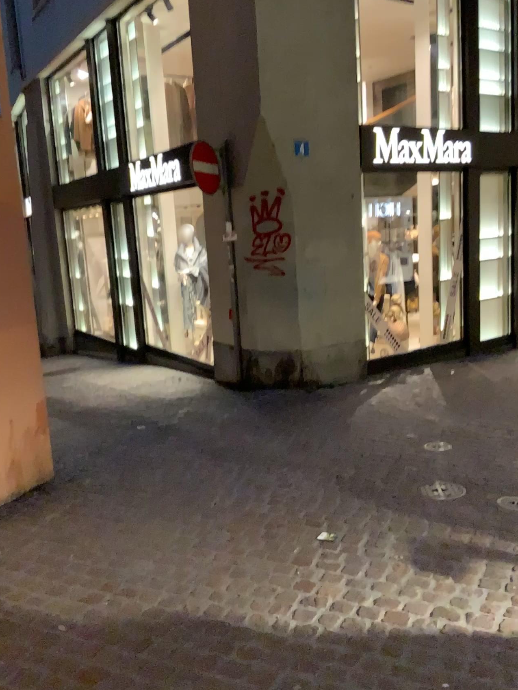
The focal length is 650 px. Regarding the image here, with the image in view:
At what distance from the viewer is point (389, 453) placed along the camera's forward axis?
4667 mm

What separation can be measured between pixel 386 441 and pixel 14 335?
9.08ft

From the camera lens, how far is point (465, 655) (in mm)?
2332

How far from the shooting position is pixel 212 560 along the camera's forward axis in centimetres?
311

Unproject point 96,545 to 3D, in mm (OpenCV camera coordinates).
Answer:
(-812, 1005, 3285)

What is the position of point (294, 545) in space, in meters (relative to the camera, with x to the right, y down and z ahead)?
(0.18, 1.00, 3.26)

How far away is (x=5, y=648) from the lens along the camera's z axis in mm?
2430

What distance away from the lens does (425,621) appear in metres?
2.55

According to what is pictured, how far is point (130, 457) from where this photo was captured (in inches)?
185

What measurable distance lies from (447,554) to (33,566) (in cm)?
195

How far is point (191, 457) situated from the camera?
15.4 feet

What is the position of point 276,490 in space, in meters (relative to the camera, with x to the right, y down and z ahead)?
(0.11, 0.90, 4.04)

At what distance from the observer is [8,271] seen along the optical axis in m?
3.95

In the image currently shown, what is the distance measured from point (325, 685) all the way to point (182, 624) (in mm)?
644

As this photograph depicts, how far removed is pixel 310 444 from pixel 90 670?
2832mm

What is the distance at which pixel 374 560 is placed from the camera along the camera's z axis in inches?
121
